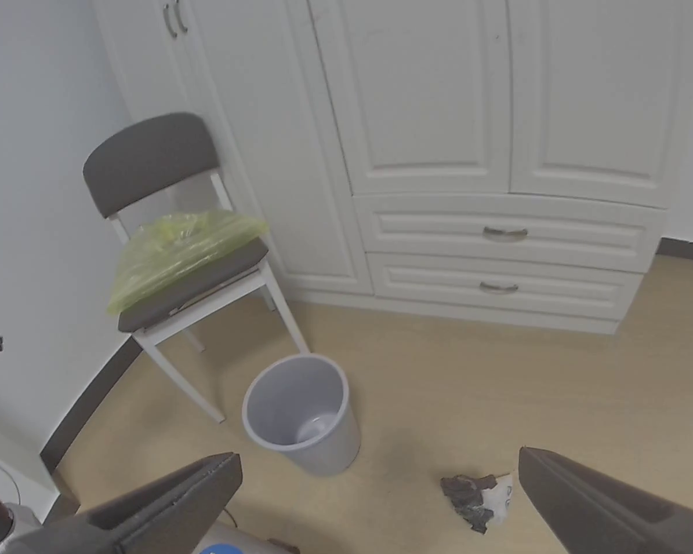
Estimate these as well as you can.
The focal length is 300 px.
Out of the spot at <271, 127> and the spot at <532, 179>, which one is the farther away? Tell me briefly.
I'd go with the spot at <271, 127>.
I'm checking: the spot at <217, 236> further than 91 centimetres from the camera? (Y/N)
N
Looking at this photo, is the spot at <341, 356> or the spot at <163, 230> farther from where the picture was taken? Tell me briefly.
Farther: the spot at <341, 356>
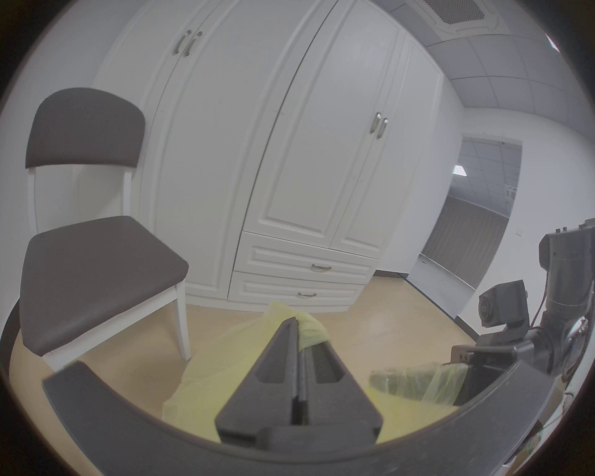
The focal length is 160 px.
Out of the spot at <233, 99> and the spot at <385, 305>, which one is the farther away? Tell me briefly.
I'd go with the spot at <385, 305>.
I'm checking: the spot at <425, 254> further than 1000 centimetres from the camera? (Y/N)
N
Looking at this photo, is the spot at <436, 233> or the spot at <398, 137> farther from where the picture was taken? Tell me briefly.
Farther: the spot at <436, 233>
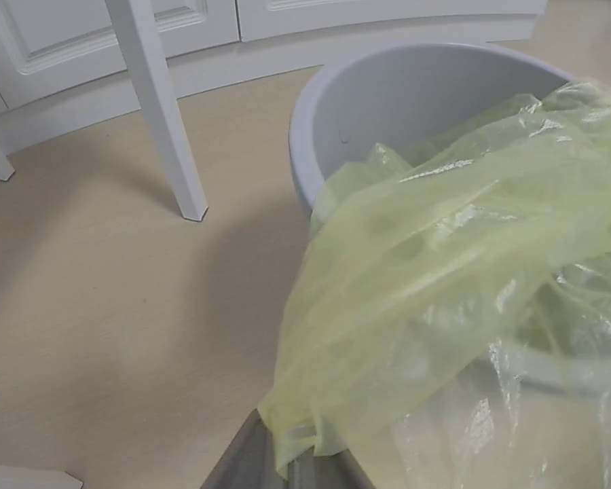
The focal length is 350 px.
Out of the spot at <65, 215> and the spot at <43, 320>, which one is the farther away? Tell me briefly.
I'd go with the spot at <65, 215>.
I'm checking: the spot at <364, 32> further than 100 centimetres from the camera? (Y/N)
N
Looking at this photo, is the spot at <436, 96> or the spot at <26, 3> farther from where the picture was taken? Tell me briefly.
Farther: the spot at <26, 3>
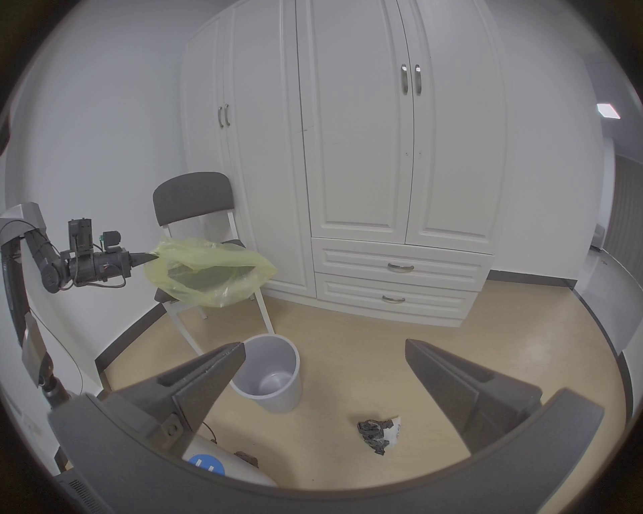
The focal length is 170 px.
Out of the spot at <466, 154> and the spot at <374, 267>, which one is the farther away? Tell me briefly.
I'd go with the spot at <374, 267>.
I'm checking: the spot at <378, 147> further than 26 centimetres from the camera? (Y/N)
Y
Looking at this photo, is the spot at <393, 289> or the spot at <297, 140> farther from where the picture was taken? Tell me briefly.
Farther: the spot at <393, 289>
